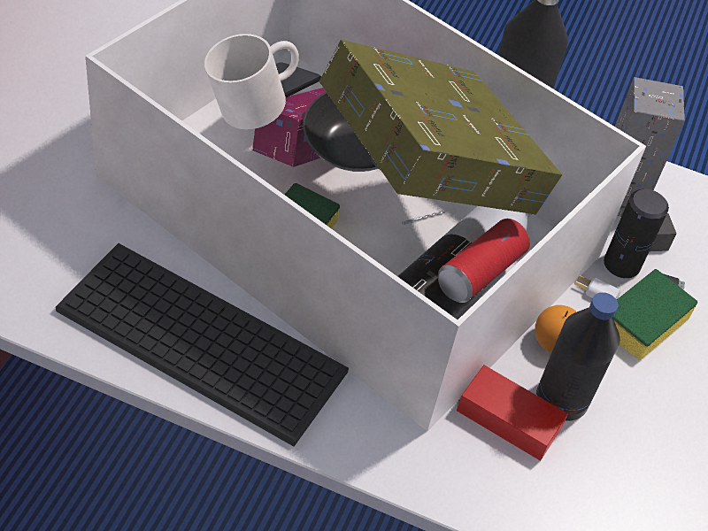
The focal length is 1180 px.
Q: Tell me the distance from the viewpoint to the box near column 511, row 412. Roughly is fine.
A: 1.4 meters.
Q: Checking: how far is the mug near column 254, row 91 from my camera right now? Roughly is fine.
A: 1.5 meters.
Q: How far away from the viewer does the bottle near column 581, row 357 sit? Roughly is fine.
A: 1.4 meters.
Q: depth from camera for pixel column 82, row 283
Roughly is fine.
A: 1.5 meters.
